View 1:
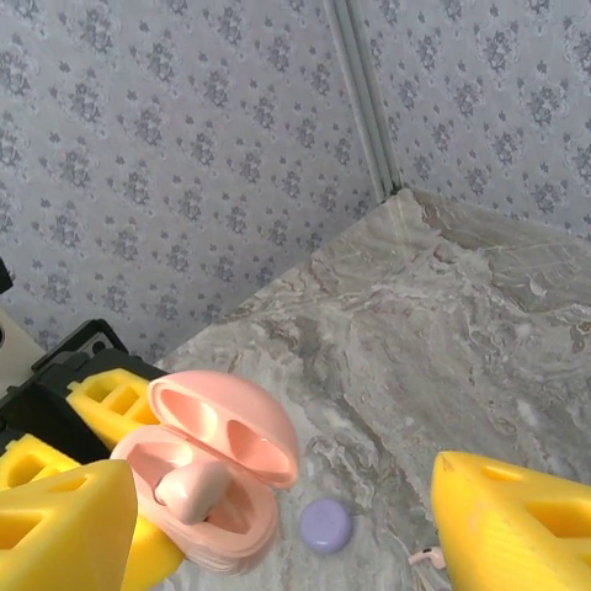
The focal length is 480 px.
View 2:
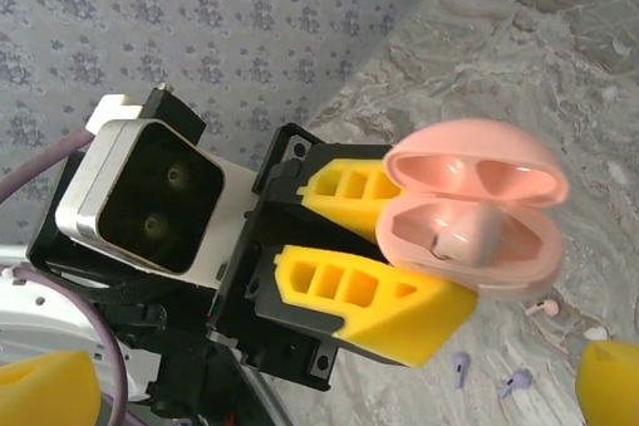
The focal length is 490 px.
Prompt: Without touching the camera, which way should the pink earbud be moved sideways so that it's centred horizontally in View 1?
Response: Right

